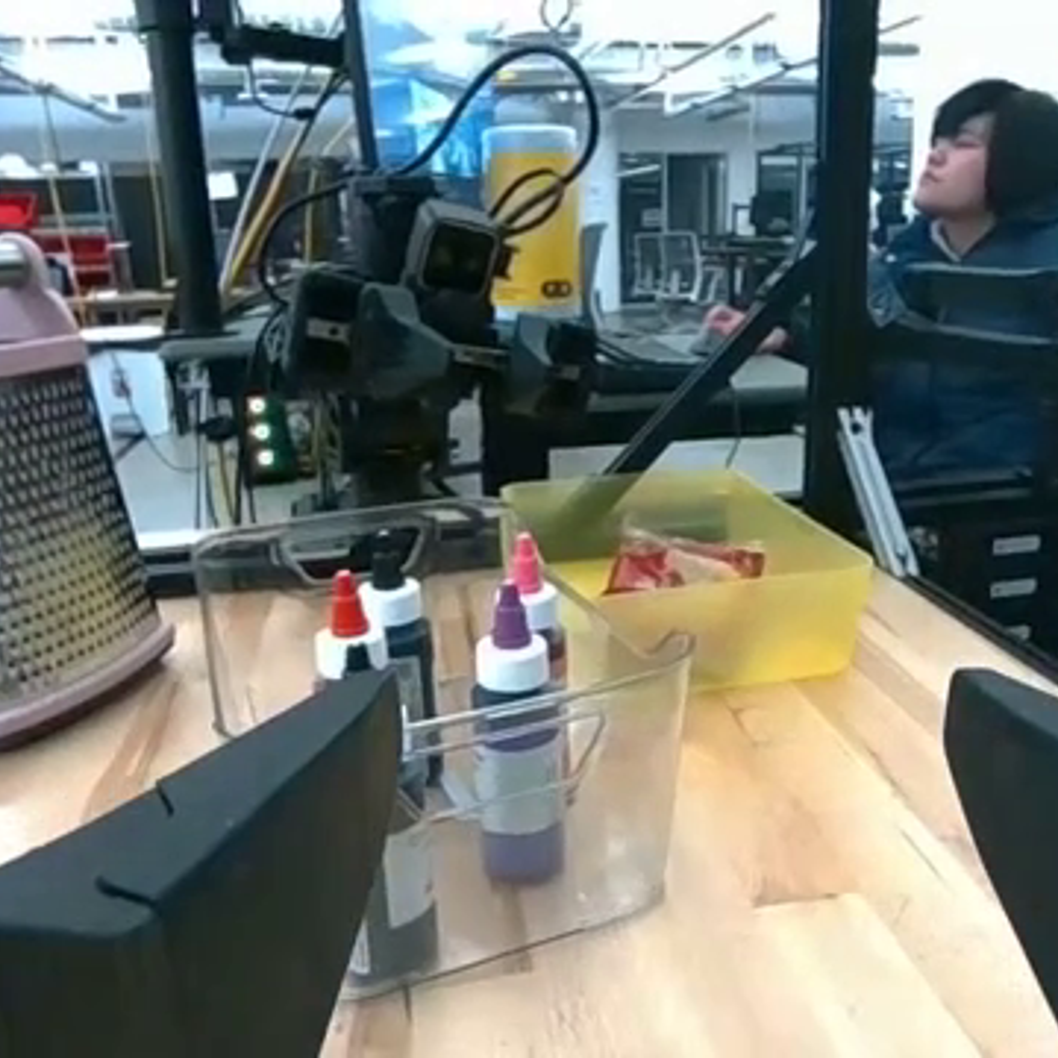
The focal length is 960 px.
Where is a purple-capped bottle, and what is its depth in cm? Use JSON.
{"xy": [515, 753], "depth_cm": 31.1}
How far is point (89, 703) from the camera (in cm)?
52.9
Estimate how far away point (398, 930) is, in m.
0.322
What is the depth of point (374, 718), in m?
0.095
